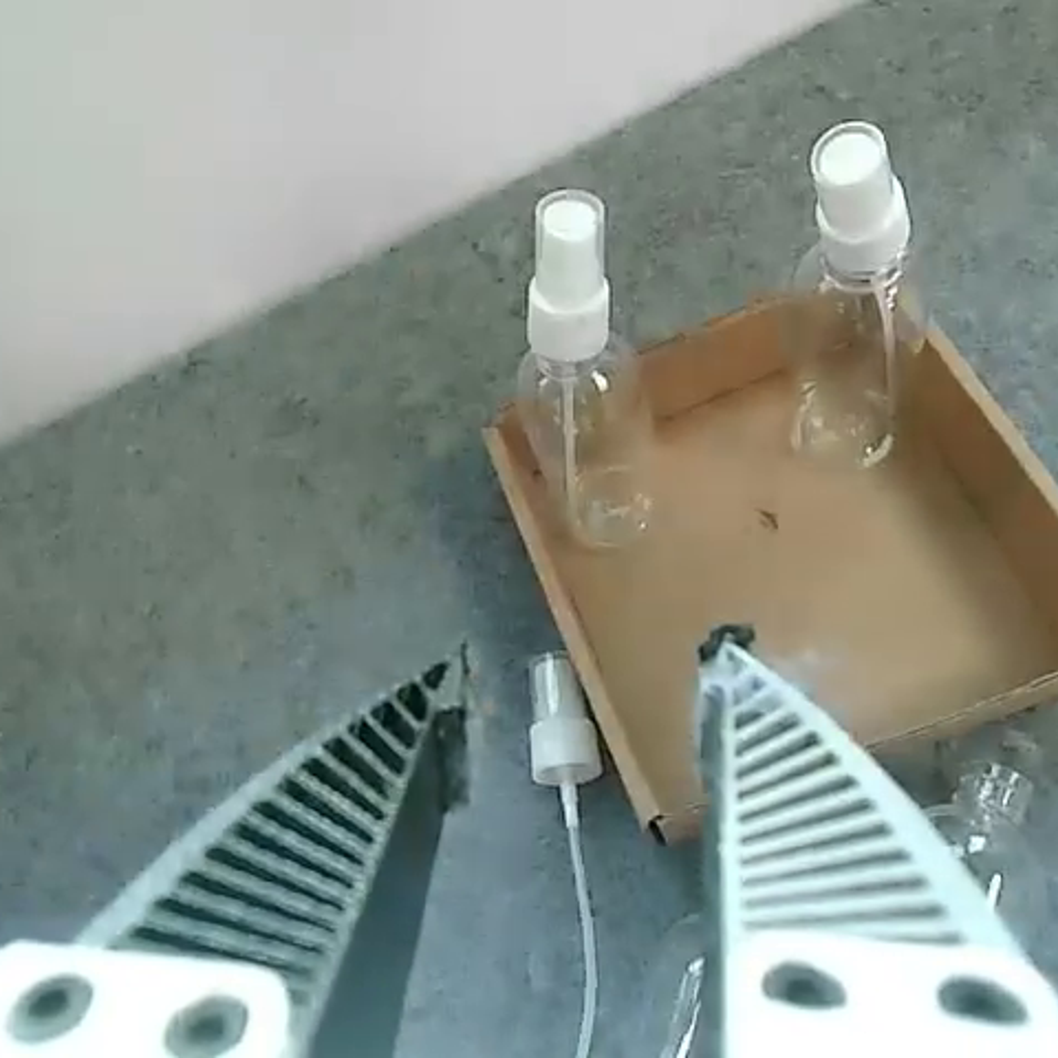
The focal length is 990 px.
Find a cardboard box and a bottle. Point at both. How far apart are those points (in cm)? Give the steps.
Cardboard box: pixel (933, 589), depth ≈ 33.2 cm
Bottle: pixel (587, 417), depth ≈ 30.6 cm
Offset across the image ≈ 12.9 cm
Depth offset = 33.2 - 30.6 = 2.6 cm
Straight-line distance = √(offset across the image² + depth offset²) = √(12.9² + 2.6²) = 13.2 cm
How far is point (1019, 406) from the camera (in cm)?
35.4
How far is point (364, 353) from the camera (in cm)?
43.6
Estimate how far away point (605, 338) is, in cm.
28.1
